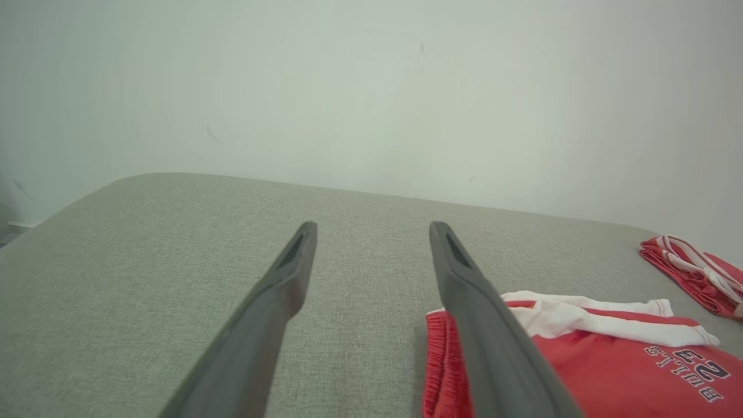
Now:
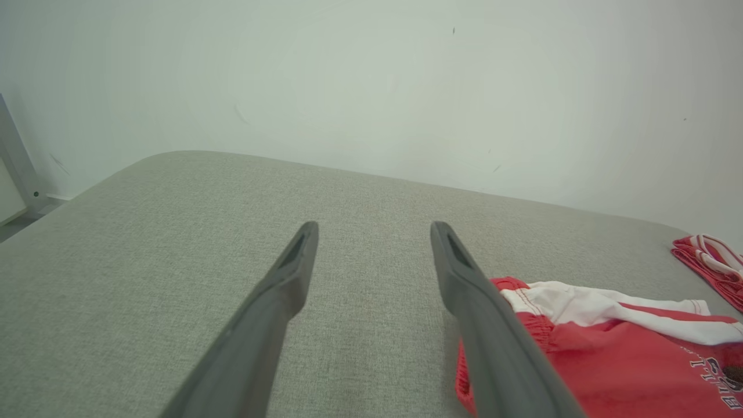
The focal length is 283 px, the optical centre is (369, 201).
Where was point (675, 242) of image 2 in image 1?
[643, 244]
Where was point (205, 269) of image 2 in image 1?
[169, 298]
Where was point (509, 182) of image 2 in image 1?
[483, 191]
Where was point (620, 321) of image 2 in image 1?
[587, 333]
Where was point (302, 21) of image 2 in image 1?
[272, 41]
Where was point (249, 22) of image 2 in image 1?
[219, 43]
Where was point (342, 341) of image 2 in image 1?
[311, 366]
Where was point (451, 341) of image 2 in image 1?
[423, 359]
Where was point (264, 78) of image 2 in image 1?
[236, 98]
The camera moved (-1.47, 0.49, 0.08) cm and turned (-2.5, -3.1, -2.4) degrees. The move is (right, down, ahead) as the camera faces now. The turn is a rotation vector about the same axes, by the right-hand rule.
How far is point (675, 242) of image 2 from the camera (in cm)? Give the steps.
Same point in image 1: (643, 244)
Lens distortion: too large to triangulate
Depth ~ 40.7 cm
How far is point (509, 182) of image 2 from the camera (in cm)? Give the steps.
Same point in image 1: (483, 191)
Lens distortion: small
Without the rotation = (483, 191) rotated by (2.5, 3.1, 2.4) degrees = (502, 183)
Disparity in x = 502 - 509 = -7 px, too small to triangulate
Depth ~ 64.0 cm
